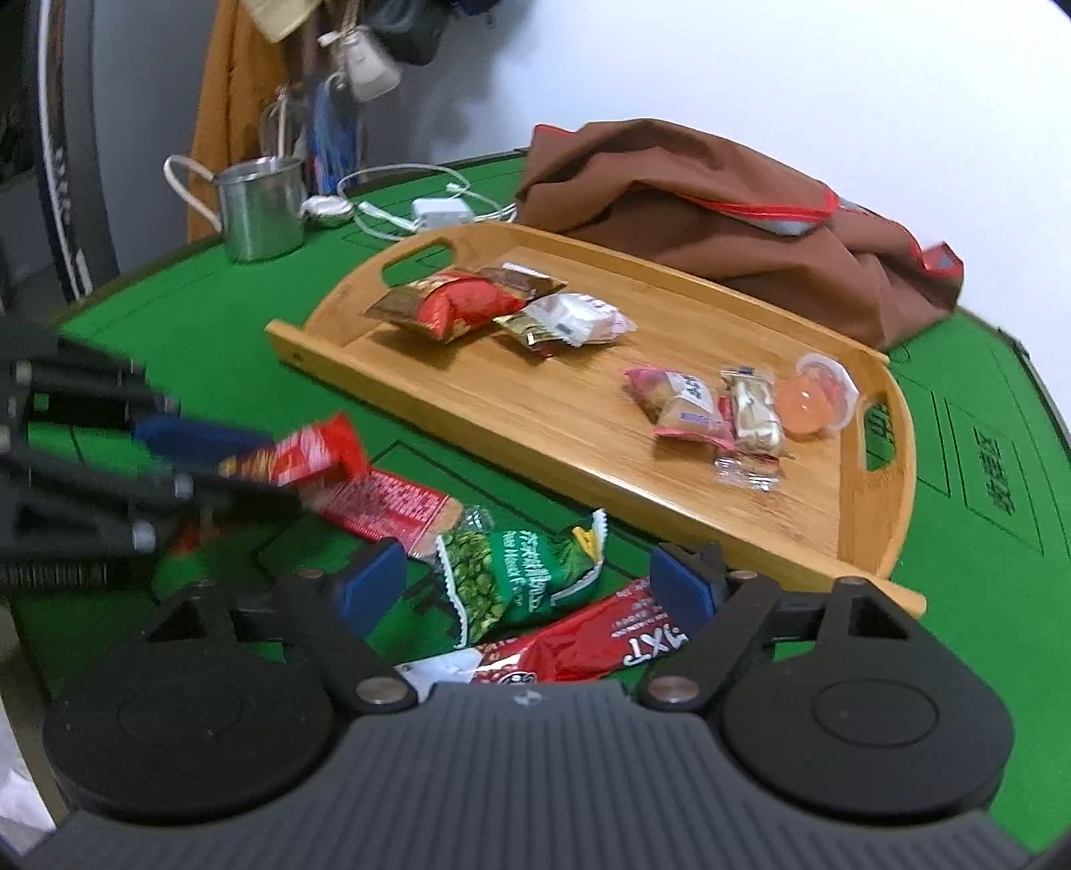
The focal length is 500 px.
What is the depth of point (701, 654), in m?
0.07
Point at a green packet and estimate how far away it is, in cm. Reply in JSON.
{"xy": [503, 578], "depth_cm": 17.1}
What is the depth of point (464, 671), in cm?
14.8
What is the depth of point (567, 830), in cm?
3.3
